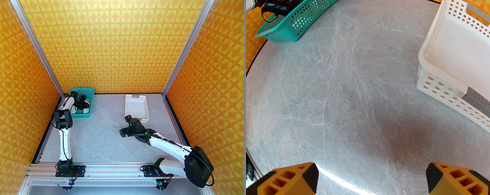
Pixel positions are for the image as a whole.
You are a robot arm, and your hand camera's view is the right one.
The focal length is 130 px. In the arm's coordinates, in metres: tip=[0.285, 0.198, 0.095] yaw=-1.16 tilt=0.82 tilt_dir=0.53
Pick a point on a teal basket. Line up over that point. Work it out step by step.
Teal basket: at (295, 25)
Where the gripper would land: (379, 159)
Gap right in the image ≈ -0.209 m
Gap up in the image ≈ 0.308 m
Image right, in the arm's axes = (cos(yaw), sin(yaw)) = (cos(-1.16), sin(-1.16)) = (0.399, -0.917)
Image up, in the arm's axes = (-sin(yaw), cos(yaw)) = (0.917, 0.399)
Move = gap right × image right + gap up × image up = -0.209 × (0.399, -0.917) + 0.308 × (0.917, 0.399) = (0.199, 0.315) m
Goal = tip + move = (0.285, 0.198) + (0.199, 0.315) = (0.484, 0.513) m
Distance to move = √(0.199² + 0.315²) = 0.373 m
Lined up before the move (within 0.02 m)? 0.373 ≥ 0.02, so no
